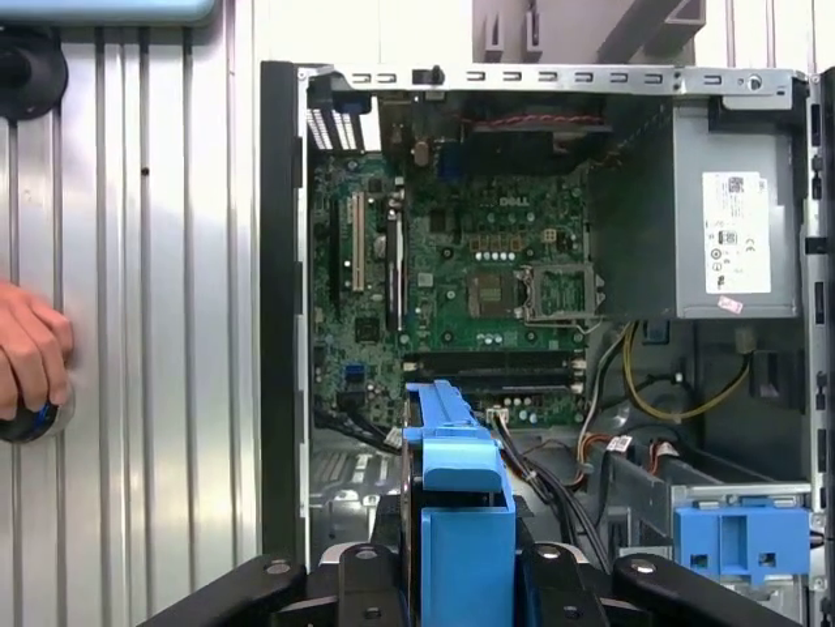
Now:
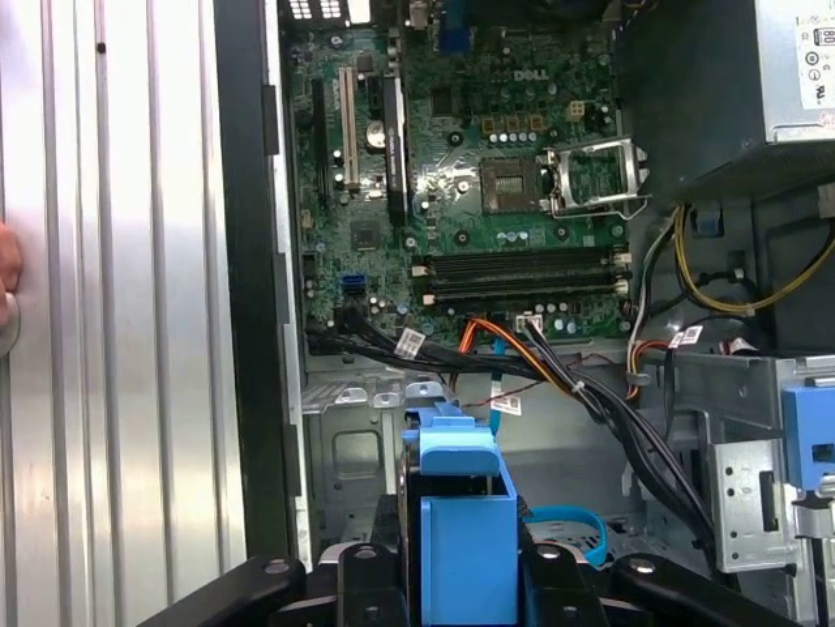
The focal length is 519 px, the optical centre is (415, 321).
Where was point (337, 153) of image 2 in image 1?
[347, 260]
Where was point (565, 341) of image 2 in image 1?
[527, 429]
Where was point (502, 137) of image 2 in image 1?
[486, 255]
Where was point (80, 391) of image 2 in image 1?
[122, 437]
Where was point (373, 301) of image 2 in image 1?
[370, 387]
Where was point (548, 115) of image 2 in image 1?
[526, 236]
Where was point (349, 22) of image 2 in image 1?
[363, 151]
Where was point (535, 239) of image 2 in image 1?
[509, 341]
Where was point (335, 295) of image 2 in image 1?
[339, 379]
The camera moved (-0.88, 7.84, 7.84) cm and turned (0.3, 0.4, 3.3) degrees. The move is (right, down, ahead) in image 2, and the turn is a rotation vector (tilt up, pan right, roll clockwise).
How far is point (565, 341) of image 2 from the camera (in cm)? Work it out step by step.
Same point in image 1: (527, 429)
Lens distortion: small
Corrected for the turn = (527, 429) rotated by (-0.3, -0.4, -3.3) degrees = (529, 425)
Parallax in y = 425 − 341 = 84 px
Pixels from centre = 425 − 321 = 104 px
Depth = (focal length × move down − pixels from centre × move ahead) ÷ parallax = (519 × 7.84 − 104 × 7.84) ÷ 84 = (4068.96 − 815.36) ÷ 84 = 3253.6 ÷ 84 = 38.7 cm
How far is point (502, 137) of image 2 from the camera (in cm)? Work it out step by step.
Same point in image 1: (486, 255)
Lens distortion: small
Corrected for the turn = (486, 255) rotated by (-0.3, -0.4, -3.3) degrees = (478, 254)
Parallax in y = 254 − 137 = 117 px
Pixels from centre = 254 − 321 = -67 px
Depth = (focal length × move down − pixels from centre × move ahead) ÷ parallax = (519 × 7.84 − (-67) × 7.84) ÷ 117 = (4068.96 − (-525.28)) ÷ 117 = 4594.24 ÷ 117 = 39.3 cm
